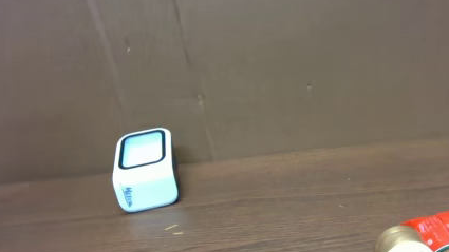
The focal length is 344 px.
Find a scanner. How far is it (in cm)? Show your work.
Location: (147, 169)
Opposite edges: (113, 174), (175, 166)
Size in pixels = √((175 − 113)² + (174 − 166)²) = 63 px
Actual size ≈ 9.3 cm
Distance from the camera = focal length × actual size ÷ size in pixels = 344 × 9.3 ÷ 63 = 50.8 cm
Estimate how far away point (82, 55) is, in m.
0.59
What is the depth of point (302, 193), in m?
0.50
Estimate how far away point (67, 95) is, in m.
0.63
